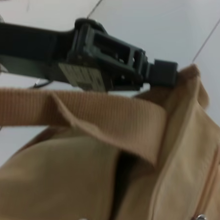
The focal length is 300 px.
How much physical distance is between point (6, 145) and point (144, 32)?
0.444m

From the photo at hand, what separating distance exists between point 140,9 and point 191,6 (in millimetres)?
134

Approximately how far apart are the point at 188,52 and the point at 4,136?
0.492m

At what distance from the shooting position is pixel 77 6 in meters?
0.835

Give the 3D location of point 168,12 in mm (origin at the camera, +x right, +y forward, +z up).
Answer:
(149, 751, 247)

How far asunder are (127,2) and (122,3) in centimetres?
1.5

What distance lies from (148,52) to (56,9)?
0.920ft

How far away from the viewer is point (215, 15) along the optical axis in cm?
69.5

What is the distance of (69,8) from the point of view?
822mm

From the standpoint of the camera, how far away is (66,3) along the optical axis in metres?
0.812

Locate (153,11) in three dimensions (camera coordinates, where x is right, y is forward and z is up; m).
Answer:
(0.112, 0.773, 0.255)

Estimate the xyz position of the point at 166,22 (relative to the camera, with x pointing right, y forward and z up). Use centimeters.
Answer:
(14.1, 73.6, 21.7)

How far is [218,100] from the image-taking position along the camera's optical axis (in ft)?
1.928

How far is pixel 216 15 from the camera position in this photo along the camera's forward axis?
2.274ft

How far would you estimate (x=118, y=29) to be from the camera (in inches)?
30.99

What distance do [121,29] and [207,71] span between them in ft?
0.877

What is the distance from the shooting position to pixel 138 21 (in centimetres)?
77.4

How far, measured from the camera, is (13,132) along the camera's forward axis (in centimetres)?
75.6
